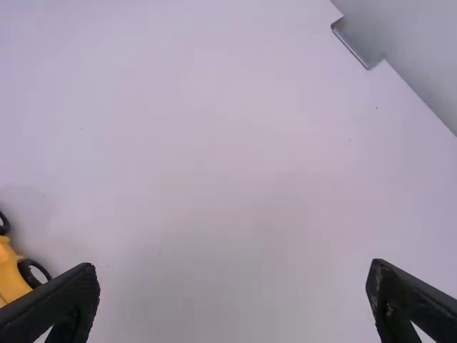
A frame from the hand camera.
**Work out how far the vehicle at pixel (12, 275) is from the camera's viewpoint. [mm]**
155 millimeters

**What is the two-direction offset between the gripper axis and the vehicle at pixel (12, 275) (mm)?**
left: 122 millimeters; down: 45 millimeters

